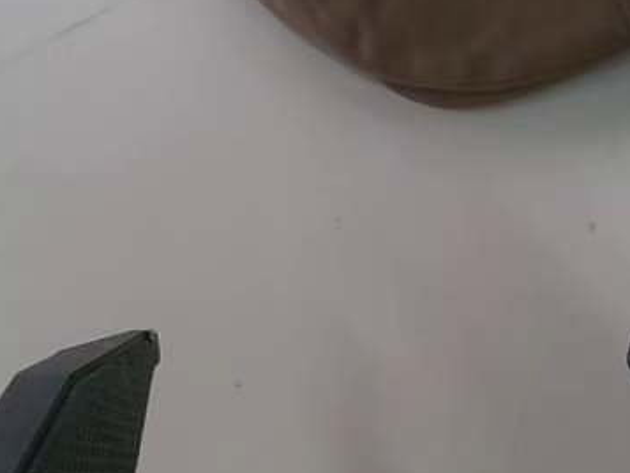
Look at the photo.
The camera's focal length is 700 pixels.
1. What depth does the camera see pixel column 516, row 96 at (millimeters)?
231 mm.
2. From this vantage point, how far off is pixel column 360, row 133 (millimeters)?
244 mm.
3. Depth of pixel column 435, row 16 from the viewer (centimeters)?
24.7 cm.
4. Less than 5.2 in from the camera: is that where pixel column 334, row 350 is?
No.
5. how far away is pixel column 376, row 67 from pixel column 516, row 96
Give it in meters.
0.052 m.
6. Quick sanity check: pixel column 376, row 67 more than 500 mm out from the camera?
No.
